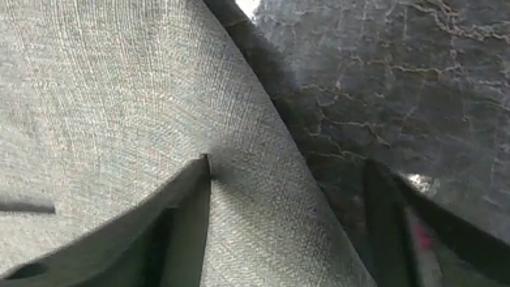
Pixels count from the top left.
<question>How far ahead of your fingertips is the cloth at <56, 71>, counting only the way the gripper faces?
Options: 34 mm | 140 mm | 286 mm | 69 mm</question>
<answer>34 mm</answer>
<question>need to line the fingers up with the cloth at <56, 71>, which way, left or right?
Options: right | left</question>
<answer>left</answer>
